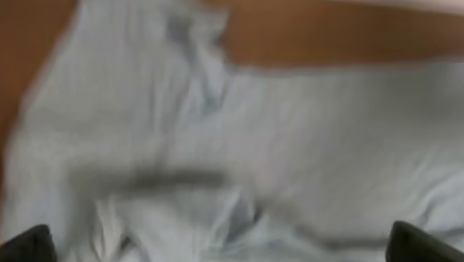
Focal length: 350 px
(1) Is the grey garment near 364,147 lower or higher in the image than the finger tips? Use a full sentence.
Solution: The grey garment near 364,147 is higher in the image.
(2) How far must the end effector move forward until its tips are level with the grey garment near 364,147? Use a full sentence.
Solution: The approach depth from the fingertips to the grey garment near 364,147 is about 284 millimeters.
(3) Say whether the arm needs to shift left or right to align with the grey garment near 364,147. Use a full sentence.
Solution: With the gripper as reference, the grey garment near 364,147 sits to the right.
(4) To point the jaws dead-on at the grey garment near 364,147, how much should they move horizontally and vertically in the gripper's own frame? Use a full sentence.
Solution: Aligning the claw with the grey garment near 364,147 in gripper coordinates takes 166 millimeters right and 137 millimeters down.
